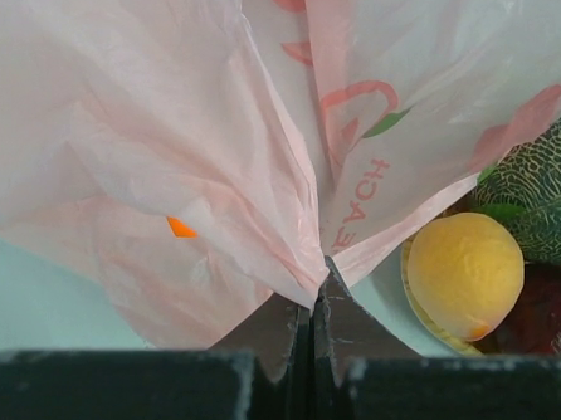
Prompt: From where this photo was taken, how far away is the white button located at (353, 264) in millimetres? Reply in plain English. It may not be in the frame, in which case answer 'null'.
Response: null

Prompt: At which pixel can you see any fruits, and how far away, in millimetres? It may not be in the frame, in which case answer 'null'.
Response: (501, 281), 288 millimeters

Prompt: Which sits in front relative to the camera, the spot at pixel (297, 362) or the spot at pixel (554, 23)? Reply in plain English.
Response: Closer: the spot at pixel (297, 362)

